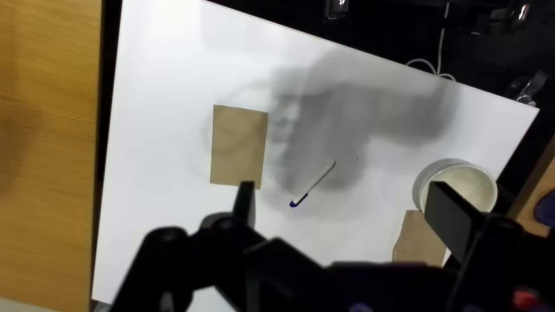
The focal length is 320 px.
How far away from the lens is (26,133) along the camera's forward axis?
61.3cm

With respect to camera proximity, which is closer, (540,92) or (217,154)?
(217,154)

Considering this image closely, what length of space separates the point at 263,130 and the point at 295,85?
106 mm

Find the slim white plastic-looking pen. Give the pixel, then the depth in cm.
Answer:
[313,183], 64.9 cm

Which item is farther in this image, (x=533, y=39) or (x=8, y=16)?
(x=533, y=39)

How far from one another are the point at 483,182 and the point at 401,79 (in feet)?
0.81

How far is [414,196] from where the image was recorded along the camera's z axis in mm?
629

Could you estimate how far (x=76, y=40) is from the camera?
54.1 centimetres

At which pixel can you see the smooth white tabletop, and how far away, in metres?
(151, 202), 0.683 metres

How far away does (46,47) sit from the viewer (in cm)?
54.8

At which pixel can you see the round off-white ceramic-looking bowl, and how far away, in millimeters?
[470,186], 617 millimeters

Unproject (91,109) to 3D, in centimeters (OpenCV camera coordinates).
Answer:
(-34.6, -8.8, 58.8)

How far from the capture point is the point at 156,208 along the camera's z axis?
0.69 meters

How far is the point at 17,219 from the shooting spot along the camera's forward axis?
695 mm

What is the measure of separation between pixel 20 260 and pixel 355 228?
77.3 centimetres

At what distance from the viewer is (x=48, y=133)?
24.06 inches

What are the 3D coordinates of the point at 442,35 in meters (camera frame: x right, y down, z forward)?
(0.652, -0.486, 1.270)

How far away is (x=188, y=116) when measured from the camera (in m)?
0.61

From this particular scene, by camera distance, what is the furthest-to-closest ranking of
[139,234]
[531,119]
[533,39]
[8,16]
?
[533,39]
[139,234]
[531,119]
[8,16]

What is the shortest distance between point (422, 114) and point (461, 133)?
0.08 m
